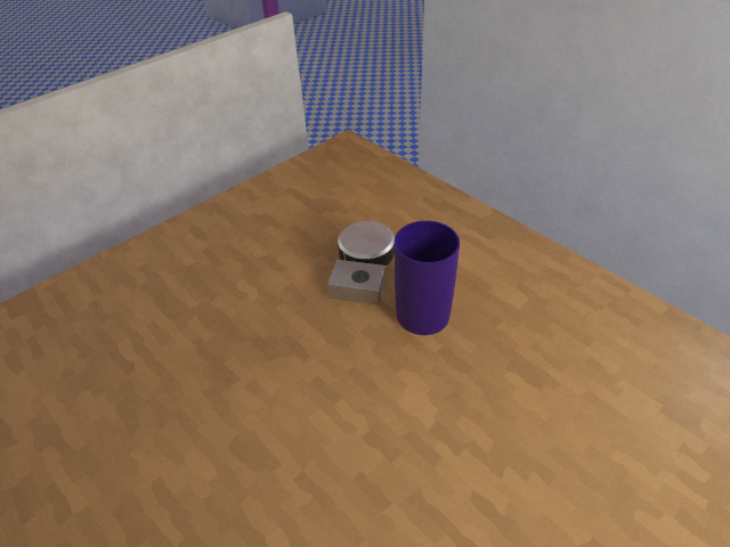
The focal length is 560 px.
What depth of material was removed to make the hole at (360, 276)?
1.4 centimetres
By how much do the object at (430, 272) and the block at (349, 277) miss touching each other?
2.7 centimetres
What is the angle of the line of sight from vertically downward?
46 degrees
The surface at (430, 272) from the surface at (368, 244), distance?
18.6 centimetres
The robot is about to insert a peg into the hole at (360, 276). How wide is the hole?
2.6 centimetres
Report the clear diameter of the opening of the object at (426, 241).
7.4 centimetres
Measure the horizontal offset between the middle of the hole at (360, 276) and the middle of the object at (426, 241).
9.8 centimetres
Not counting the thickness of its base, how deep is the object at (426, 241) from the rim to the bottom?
13.2 centimetres
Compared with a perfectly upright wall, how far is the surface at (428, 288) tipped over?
1 degree
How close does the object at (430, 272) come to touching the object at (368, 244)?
6.6 centimetres
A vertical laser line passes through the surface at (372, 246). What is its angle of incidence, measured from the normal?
0 degrees
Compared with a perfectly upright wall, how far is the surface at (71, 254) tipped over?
0 degrees
